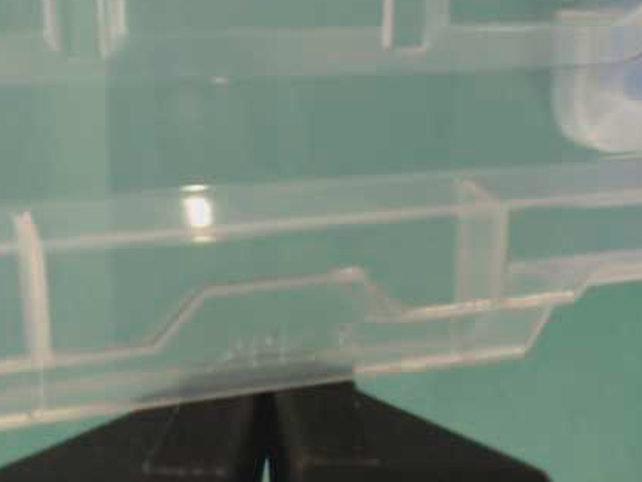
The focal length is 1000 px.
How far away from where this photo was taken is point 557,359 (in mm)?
374

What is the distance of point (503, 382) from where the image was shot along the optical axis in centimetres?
36.9

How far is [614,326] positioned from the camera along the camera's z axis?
1.243ft

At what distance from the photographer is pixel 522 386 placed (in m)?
0.372

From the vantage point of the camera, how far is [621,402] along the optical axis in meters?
0.388
